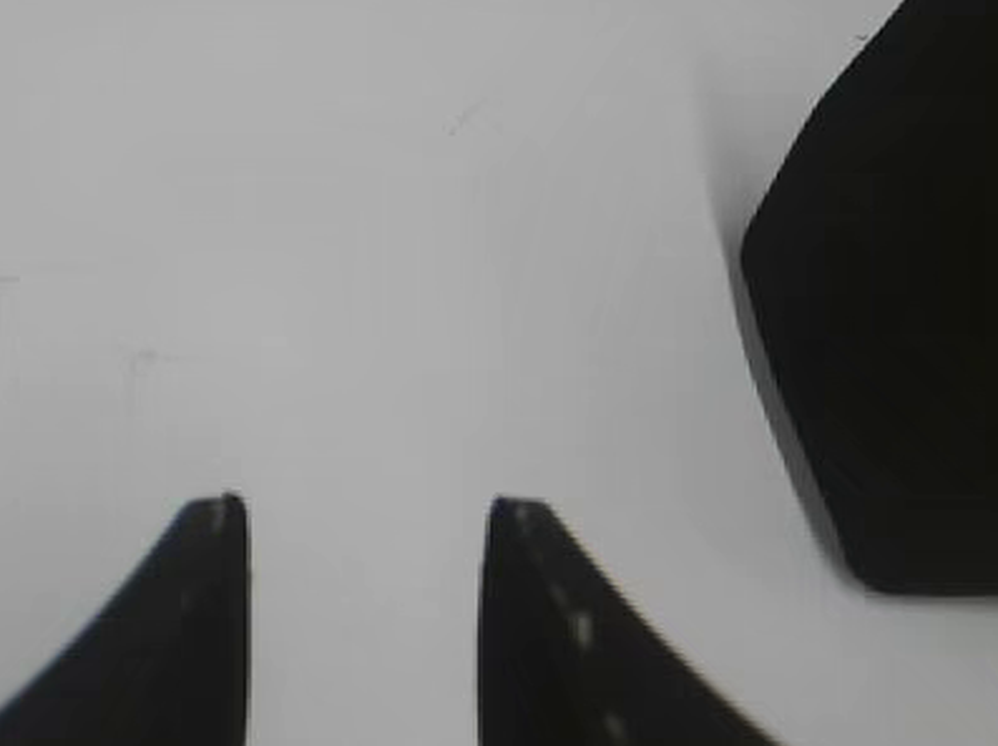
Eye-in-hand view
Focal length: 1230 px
Input: Tell me the sideways distance I'd have to cover to line up with the bag seen at (x=961, y=270). (Unit: centimeters)
Output: 14.7 to the right
Input: How much approach distance remains between the fingertips and the bag seen at (x=961, y=270)? (Unit: centimeters) Digits only.
Output: 18.5
